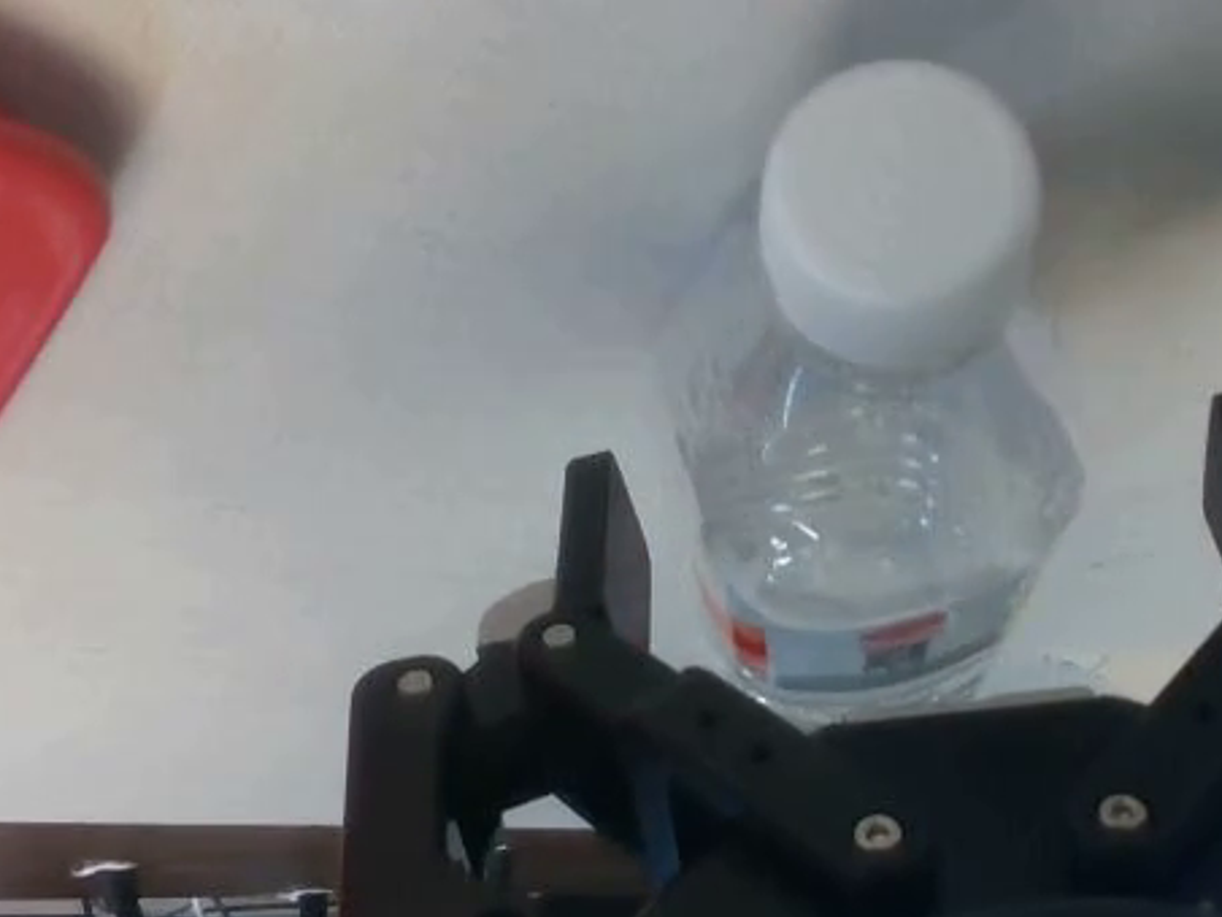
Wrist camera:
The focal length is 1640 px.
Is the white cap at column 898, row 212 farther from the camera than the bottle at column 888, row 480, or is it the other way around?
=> bottle
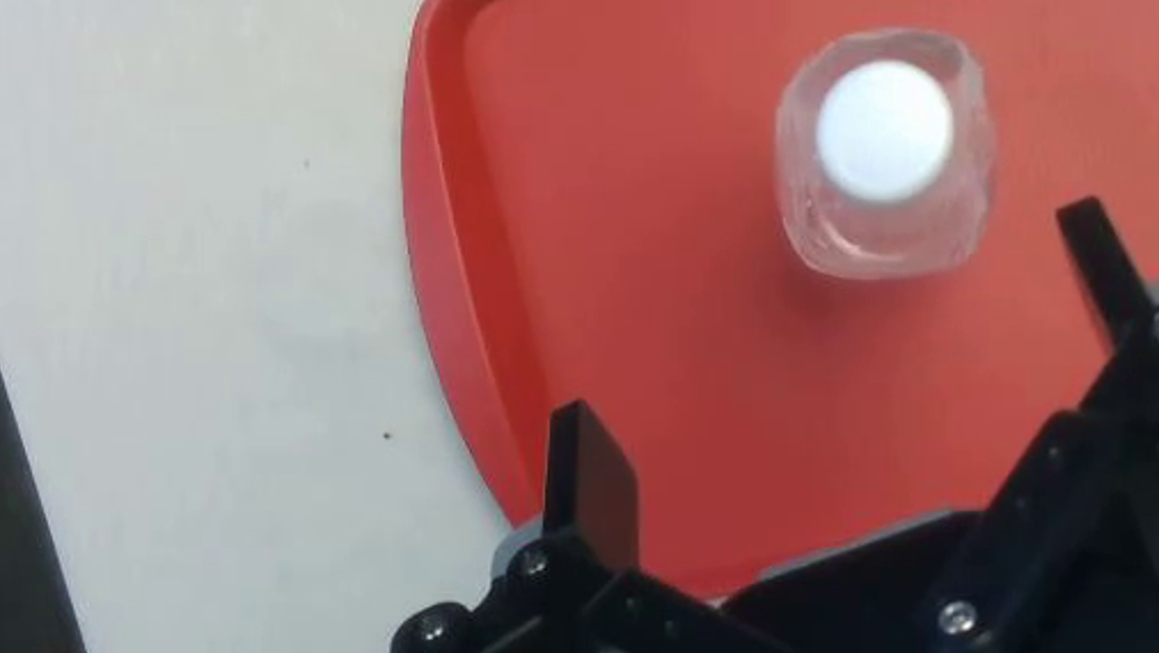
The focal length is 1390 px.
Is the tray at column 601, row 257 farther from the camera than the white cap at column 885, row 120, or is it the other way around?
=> tray
